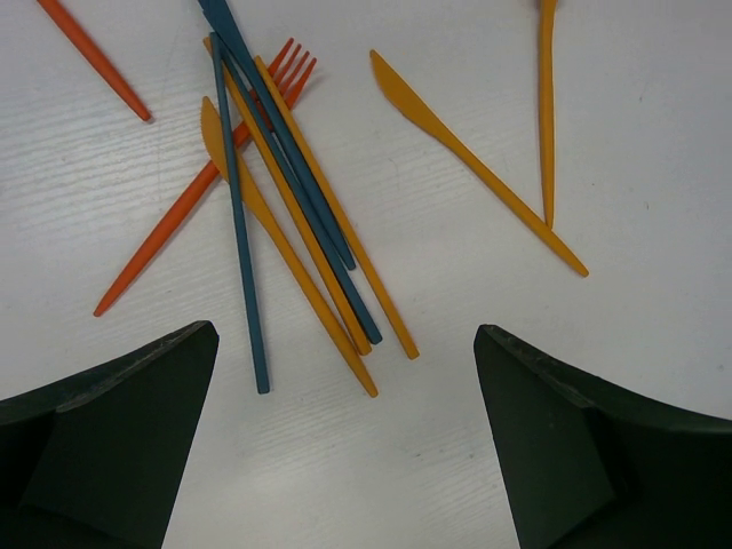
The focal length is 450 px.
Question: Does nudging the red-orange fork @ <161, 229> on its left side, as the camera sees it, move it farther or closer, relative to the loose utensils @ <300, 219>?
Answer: closer

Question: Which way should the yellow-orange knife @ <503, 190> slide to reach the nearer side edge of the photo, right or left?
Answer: right

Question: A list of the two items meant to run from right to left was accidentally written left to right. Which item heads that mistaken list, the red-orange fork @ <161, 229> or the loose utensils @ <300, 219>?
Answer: the red-orange fork

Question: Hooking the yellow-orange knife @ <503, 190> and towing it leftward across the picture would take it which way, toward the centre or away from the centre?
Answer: toward the centre

